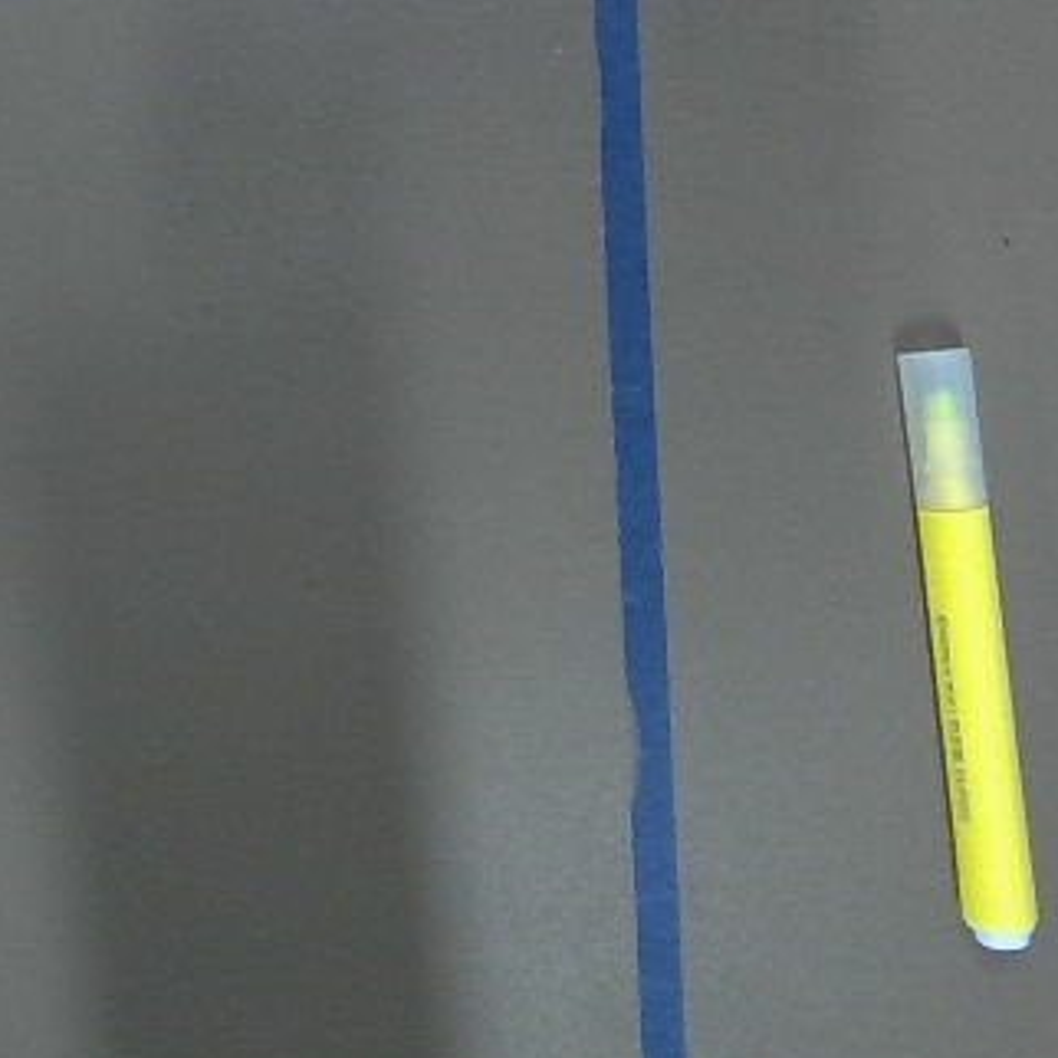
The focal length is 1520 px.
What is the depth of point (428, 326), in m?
0.37
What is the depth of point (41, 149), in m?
0.38
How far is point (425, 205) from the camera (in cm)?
36.8
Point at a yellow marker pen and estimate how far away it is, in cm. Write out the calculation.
Position in the image: (977, 714)
Opposite edges: (932, 353), (1003, 947)
Size in pixels = sqrt((1003 - 932)^2 + (947 - 353)^2) = 598 px
Real size: about 13.5 cm
Distance = focal length * real size / size in pixels = 1520 * 13.5 / 598 = 34.3 cm
